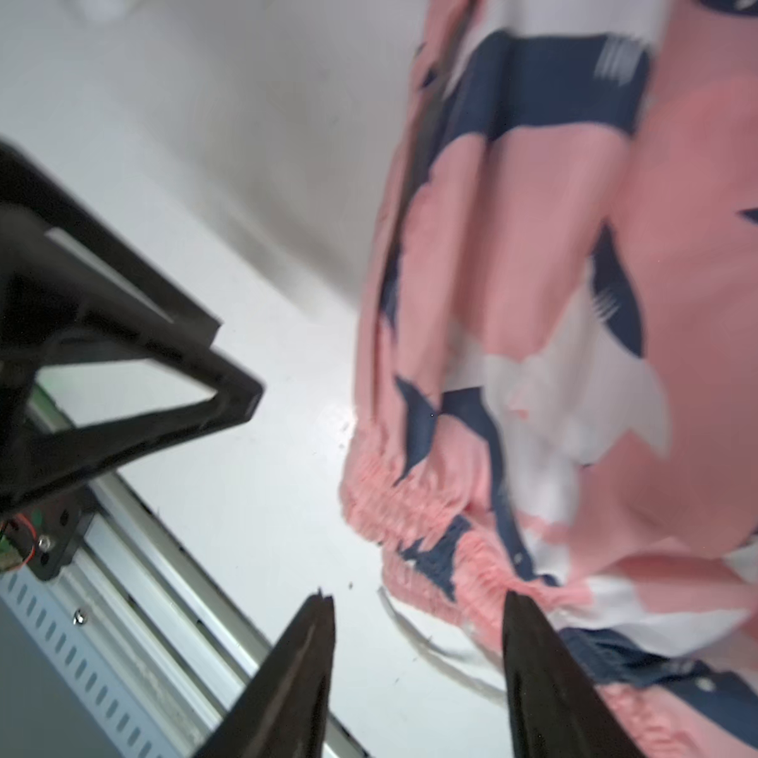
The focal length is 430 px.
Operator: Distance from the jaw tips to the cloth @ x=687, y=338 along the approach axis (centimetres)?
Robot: 6.8
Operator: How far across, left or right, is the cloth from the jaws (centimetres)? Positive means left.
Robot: -9.1
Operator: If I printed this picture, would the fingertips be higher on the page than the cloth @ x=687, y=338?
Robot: no
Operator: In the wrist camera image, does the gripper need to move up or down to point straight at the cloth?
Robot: up
